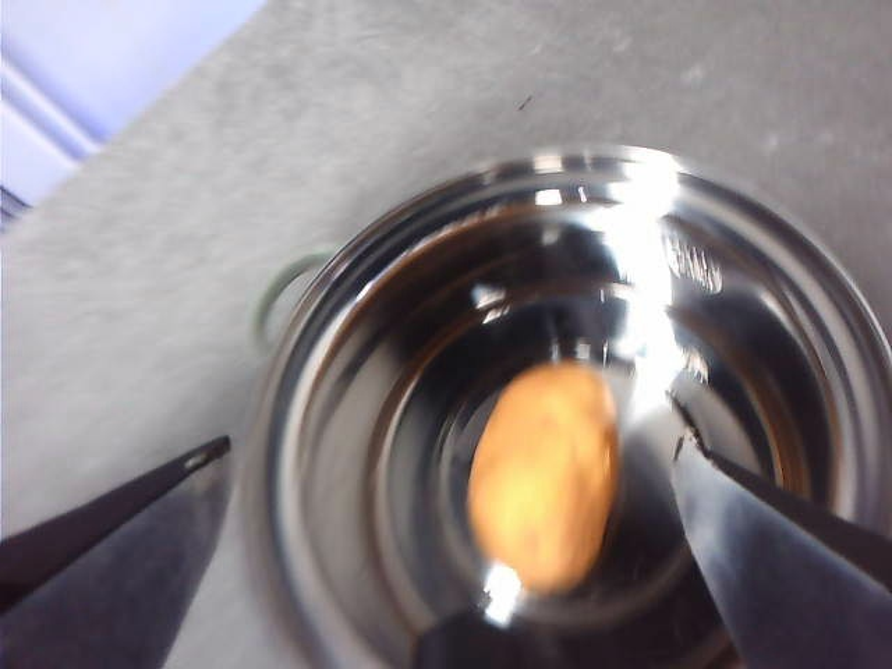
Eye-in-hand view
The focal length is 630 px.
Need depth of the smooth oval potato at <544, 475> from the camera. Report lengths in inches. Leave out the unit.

9.8

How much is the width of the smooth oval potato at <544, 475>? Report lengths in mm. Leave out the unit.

60

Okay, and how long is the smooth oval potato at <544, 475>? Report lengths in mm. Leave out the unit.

94

